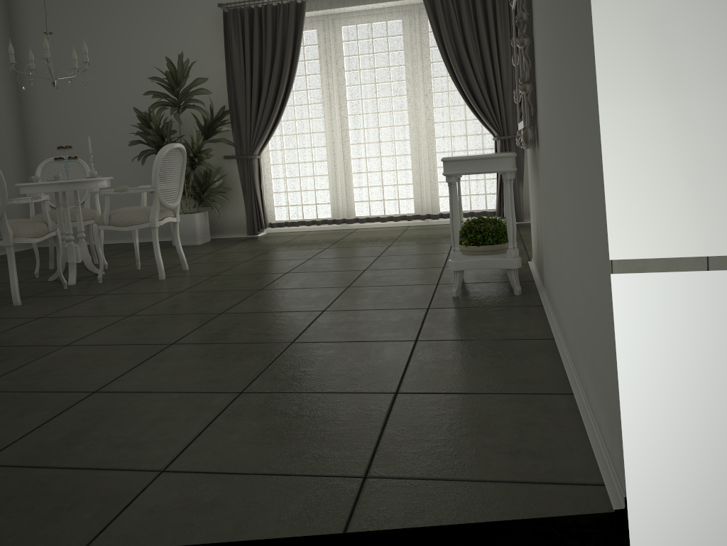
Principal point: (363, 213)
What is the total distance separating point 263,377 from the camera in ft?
8.19

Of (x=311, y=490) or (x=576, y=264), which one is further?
(x=576, y=264)

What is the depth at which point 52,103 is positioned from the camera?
25.5 ft

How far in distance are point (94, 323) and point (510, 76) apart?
183 inches

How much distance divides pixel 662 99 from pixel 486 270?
164 centimetres

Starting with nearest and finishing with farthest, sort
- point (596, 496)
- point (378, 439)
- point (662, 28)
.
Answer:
point (596, 496), point (378, 439), point (662, 28)

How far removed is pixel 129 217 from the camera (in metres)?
4.89

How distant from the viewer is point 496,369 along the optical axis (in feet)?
7.84

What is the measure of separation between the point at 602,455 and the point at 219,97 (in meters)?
6.45

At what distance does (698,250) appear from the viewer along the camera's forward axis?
426cm

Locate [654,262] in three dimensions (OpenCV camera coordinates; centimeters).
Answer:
(201, 34, 433)

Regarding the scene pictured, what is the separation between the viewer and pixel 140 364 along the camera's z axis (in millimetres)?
2780

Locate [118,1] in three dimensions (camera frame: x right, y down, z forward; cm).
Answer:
(-291, -253, 747)

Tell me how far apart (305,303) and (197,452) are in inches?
73.2

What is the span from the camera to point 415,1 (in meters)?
6.76

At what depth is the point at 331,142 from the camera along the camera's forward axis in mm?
7063

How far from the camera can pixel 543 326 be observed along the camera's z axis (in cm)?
290

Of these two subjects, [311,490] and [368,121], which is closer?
[311,490]

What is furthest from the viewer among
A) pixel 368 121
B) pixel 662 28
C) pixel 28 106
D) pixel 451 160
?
pixel 28 106

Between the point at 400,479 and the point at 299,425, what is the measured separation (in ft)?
1.60

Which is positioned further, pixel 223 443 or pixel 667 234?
pixel 667 234

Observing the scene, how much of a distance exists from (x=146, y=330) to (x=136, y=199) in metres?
4.68

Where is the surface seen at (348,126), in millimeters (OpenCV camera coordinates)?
(-170, -975, 6996)
